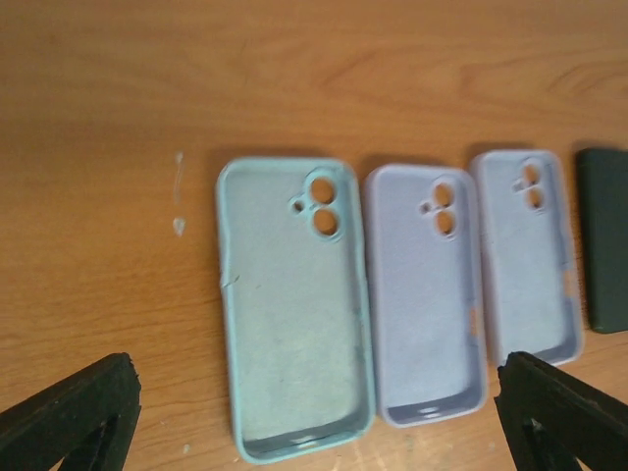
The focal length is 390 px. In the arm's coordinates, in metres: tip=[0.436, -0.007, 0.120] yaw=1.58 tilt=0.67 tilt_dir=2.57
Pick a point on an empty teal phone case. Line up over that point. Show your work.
Empty teal phone case: pixel (294, 304)
Where the gripper would land: (233, 328)
Offset right in the picture ~ 0.033 m
Offset up in the picture ~ 0.011 m
Picture right, in the arm's axes = (cos(yaw), sin(yaw)) = (cos(1.58), sin(1.58)) = (-0.009, 1.000)
Picture up, in the arm's axes = (-sin(yaw), cos(yaw)) = (-1.000, -0.009)
Move = offset right * picture right + offset up * picture up = 0.033 * (-0.009, 1.000) + 0.011 * (-1.000, -0.009) = (-0.011, 0.033) m
New position = tip + move = (0.436, -0.007) + (-0.011, 0.033) = (0.425, 0.026) m
Distance to move = sqrt((-0.011)**2 + 0.033**2) = 0.035 m
Lined up already (within 0.02 m)? 0.035 >= 0.02, so no
